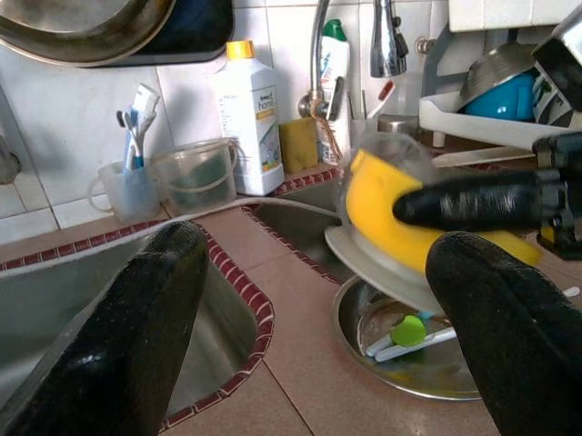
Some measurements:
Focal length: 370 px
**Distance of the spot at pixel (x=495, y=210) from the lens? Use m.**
Depth: 0.182 m.

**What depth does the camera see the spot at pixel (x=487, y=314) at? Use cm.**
About 7.5 cm from the camera.

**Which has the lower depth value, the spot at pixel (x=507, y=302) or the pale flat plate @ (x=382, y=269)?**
It looks like the spot at pixel (x=507, y=302) is nearer.

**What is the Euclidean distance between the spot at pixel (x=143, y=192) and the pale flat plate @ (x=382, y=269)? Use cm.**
approx 41.0 cm

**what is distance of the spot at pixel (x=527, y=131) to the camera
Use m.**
It's roughly 0.571 m from the lens.

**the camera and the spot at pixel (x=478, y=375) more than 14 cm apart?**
No

